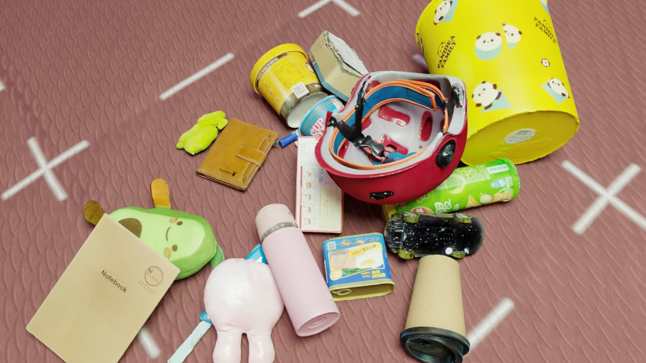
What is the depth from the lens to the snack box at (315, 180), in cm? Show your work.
Opposite edges: (319, 137), (316, 232)
True size parallel to the image plane ≈ 15.5 cm
Size in pixels = √((319 − 316)² + (232 − 137)²) = 95 px
Focal length ≈ 460 px
Depth = focal length × true size ÷ size in pixels = 460 × 15.5 ÷ 95 = 75.1 cm
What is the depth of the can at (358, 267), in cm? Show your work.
Opposite edges: (325, 271), (388, 262)
True size parallel to the image plane ≈ 9.8 cm
Size in pixels = √((388 − 325)² + (271 − 262)²) = 64 px
Depth = focal length × true size ÷ size in pixels = 460 × 9.8 ÷ 64 = 70.4 cm
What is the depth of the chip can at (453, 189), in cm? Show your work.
Opposite edges: (381, 206), (519, 179)
True size parallel to the image plane ≈ 22.8 cm
Size in pixels = √((519 − 381)² + (206 − 179)²) = 141 px
Depth = focal length × true size ÷ size in pixels = 460 × 22.8 ÷ 141 = 74.4 cm
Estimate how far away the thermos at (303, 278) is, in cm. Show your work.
Opposite edges: (264, 206), (321, 331)
True size parallel to the image plane ≈ 20.4 cm
Size in pixels = √((321 − 264)² + (331 − 206)²) = 137 px
Depth = focal length × true size ÷ size in pixels = 460 × 20.4 ÷ 137 = 68.5 cm
